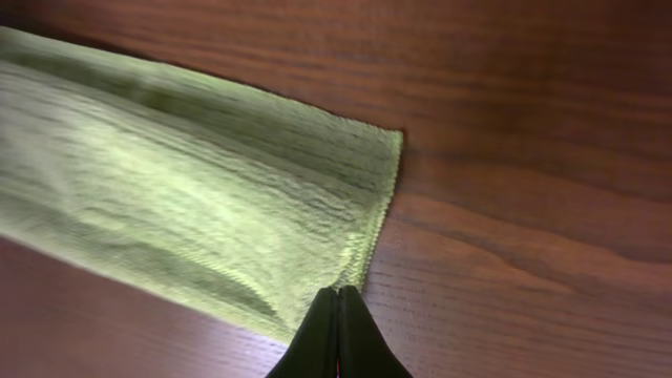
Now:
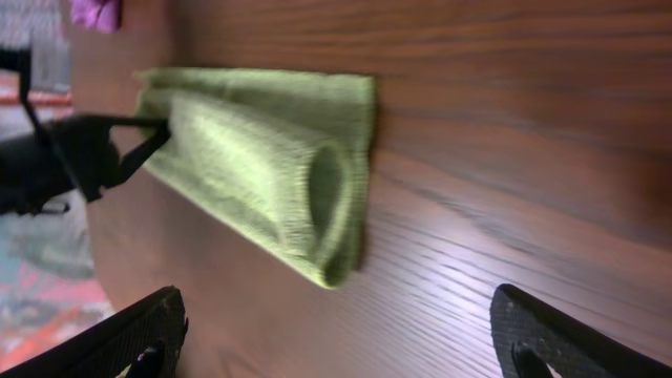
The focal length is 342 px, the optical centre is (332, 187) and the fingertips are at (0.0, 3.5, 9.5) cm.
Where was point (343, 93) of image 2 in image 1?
[368, 143]
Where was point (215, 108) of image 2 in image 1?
[140, 121]
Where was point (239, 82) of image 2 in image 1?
[168, 83]
